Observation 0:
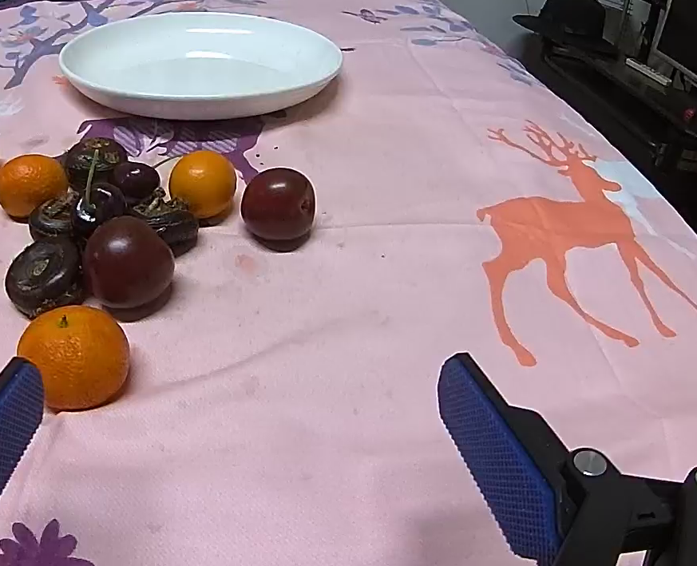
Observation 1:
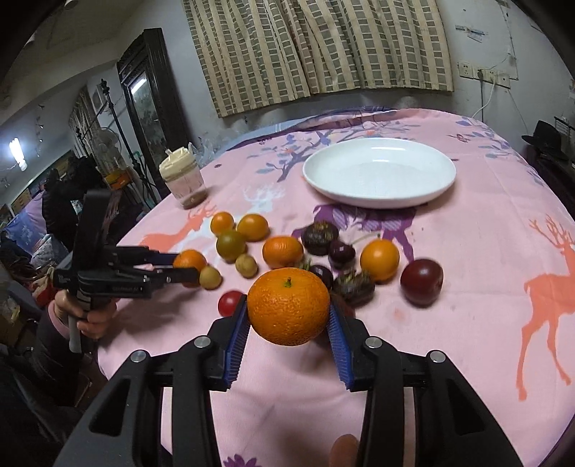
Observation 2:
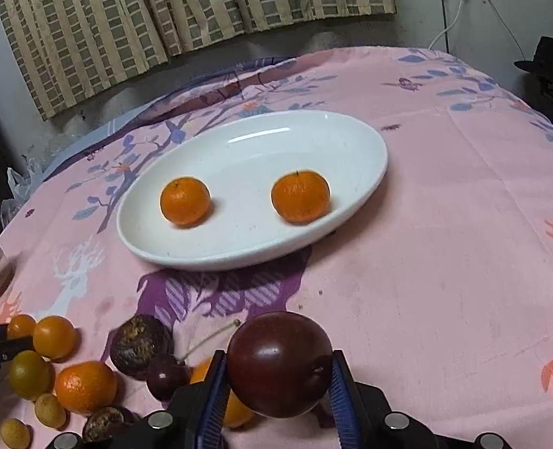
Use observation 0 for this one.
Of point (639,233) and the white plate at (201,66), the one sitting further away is the white plate at (201,66).
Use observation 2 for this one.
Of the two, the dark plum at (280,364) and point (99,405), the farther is point (99,405).
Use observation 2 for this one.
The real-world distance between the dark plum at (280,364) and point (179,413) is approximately 1.4 inches.
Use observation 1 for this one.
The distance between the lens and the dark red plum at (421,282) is 6.0 inches.
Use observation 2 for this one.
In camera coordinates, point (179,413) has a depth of 2.8 inches.
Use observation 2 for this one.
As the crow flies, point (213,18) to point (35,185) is 38.0 inches.
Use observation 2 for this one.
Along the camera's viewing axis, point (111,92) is 45.2 inches out.
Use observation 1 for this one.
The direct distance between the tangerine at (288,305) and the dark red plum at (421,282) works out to 4.6 inches.
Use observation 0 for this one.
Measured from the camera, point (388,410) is 7.4 inches away.
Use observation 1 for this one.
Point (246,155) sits 24.0 inches from the camera.
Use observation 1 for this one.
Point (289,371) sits 6.1 inches from the camera.
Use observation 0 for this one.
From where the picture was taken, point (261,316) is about 8.6 inches away.
